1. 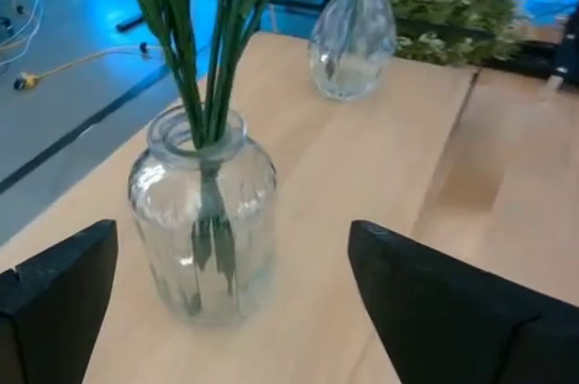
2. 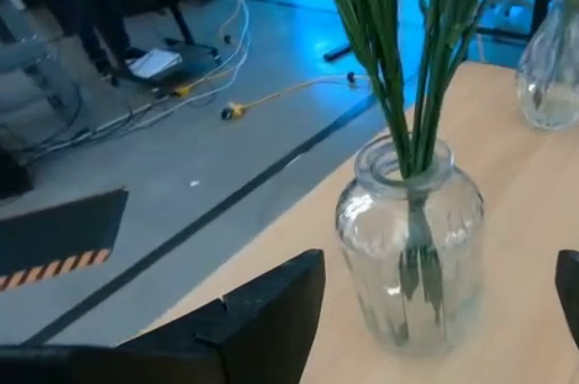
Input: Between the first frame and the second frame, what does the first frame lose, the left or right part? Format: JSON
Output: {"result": "left"}
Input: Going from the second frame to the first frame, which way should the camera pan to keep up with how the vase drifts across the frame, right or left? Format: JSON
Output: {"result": "left"}
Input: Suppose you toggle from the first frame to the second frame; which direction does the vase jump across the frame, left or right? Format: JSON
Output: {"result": "right"}
